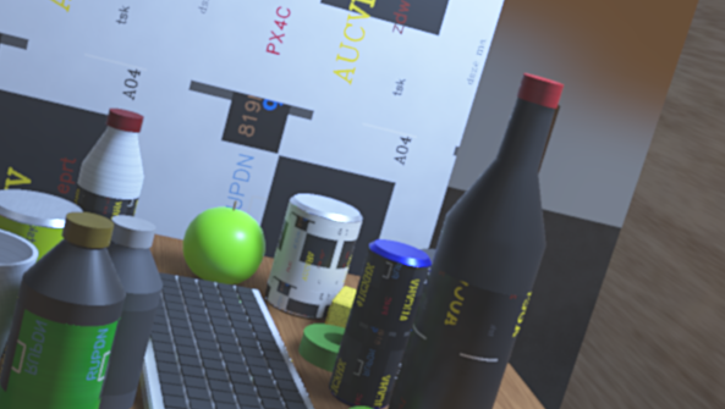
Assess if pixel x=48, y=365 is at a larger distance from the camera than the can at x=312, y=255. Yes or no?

no

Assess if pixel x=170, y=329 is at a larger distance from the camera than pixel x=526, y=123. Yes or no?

yes

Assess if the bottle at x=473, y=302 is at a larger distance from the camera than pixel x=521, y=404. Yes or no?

no

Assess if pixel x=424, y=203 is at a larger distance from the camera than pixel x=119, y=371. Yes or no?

yes

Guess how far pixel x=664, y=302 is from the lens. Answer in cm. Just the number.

117.2

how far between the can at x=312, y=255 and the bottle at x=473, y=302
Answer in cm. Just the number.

30.2

